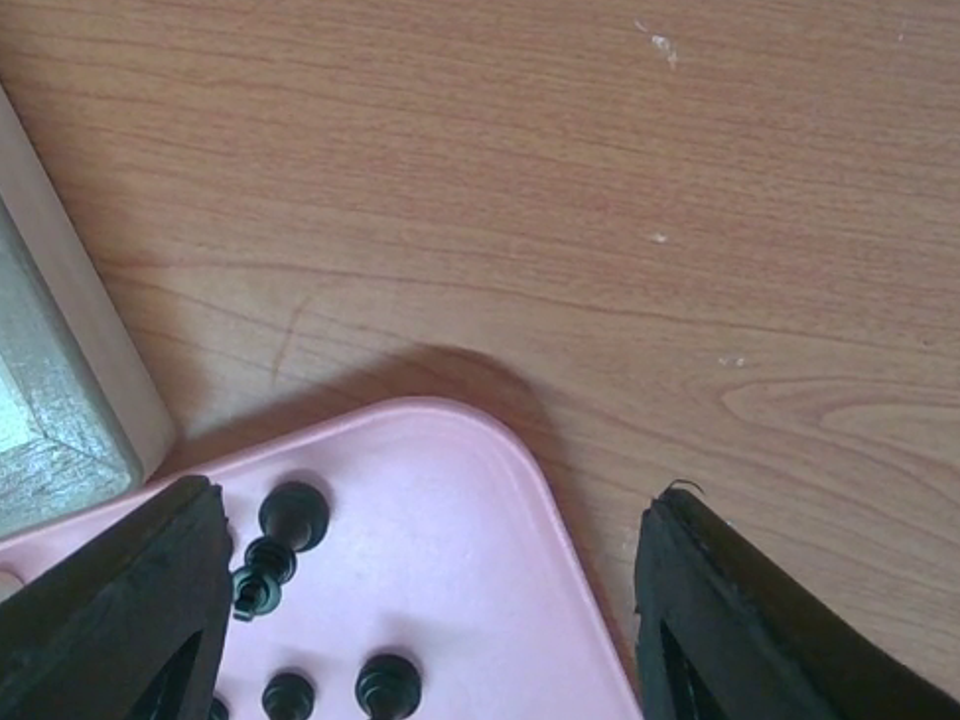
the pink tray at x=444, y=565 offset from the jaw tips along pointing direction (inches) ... 3.4
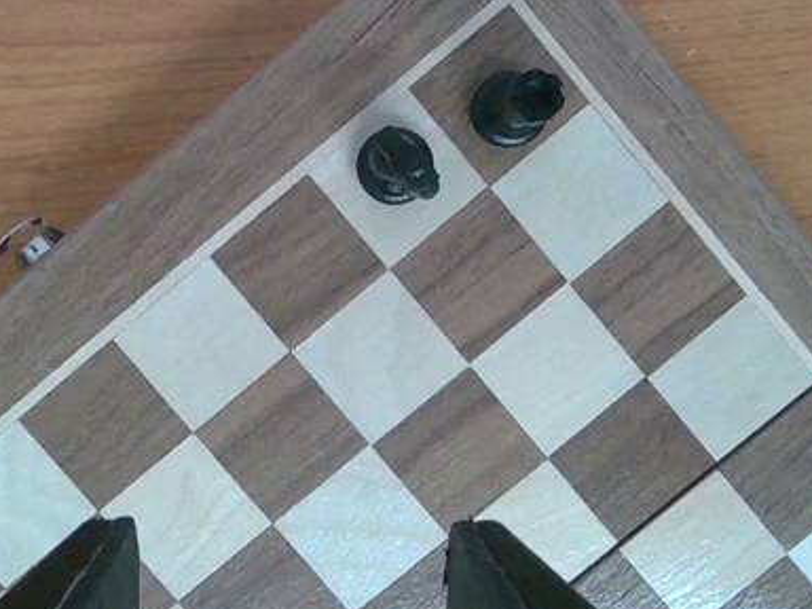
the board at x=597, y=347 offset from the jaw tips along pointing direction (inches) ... 3.9
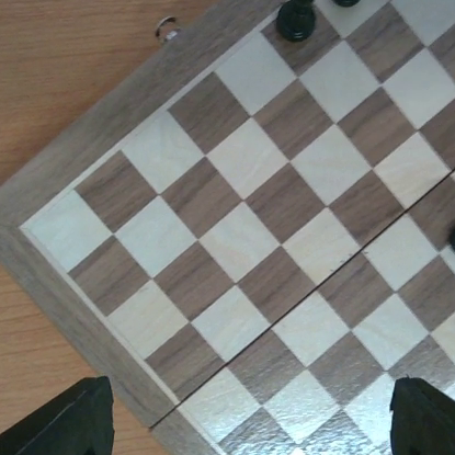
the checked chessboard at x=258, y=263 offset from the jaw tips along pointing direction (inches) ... 4.9
